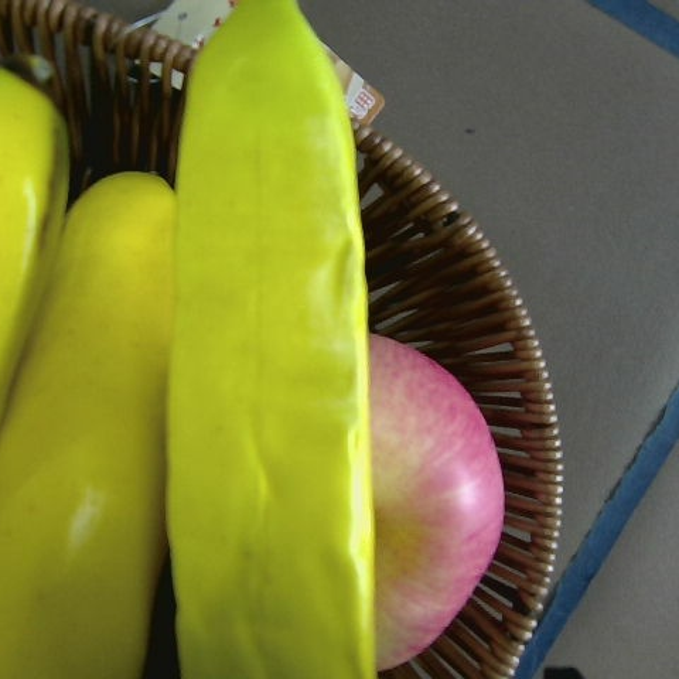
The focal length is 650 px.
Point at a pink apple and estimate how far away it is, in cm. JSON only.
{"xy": [437, 495], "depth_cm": 13.5}
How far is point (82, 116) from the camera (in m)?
0.187
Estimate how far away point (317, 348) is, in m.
0.106
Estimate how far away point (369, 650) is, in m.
0.104
